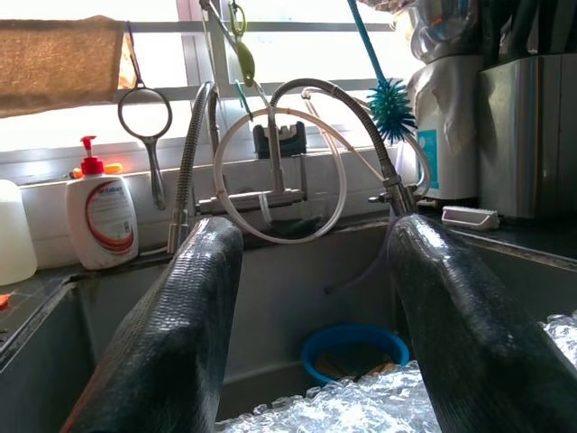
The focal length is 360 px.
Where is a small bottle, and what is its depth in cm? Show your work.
Position in the image: (101, 216)
Opposite edges: (85, 137), (111, 266)
Span in pixels = √((111 − 85)² + (266 − 137)²) = 132 px
Physical span ≈ 19.0 cm
Distance from the camera = focal length × physical span ÷ span in pixels = 360 × 19.0 ÷ 132 = 51.8 cm
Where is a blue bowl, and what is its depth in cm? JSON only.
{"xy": [323, 340], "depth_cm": 61.1}
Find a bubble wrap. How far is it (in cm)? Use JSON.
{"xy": [388, 401], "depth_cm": 13.3}
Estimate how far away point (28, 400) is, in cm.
31.9
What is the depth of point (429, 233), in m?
0.088
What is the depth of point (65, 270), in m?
0.532
